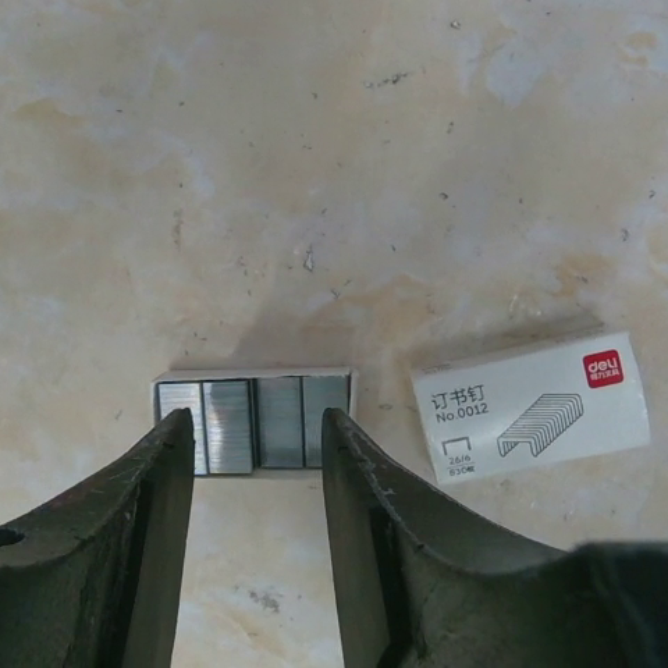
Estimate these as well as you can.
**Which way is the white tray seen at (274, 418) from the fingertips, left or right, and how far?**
right by 0.004 m

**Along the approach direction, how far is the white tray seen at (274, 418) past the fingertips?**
0.012 m

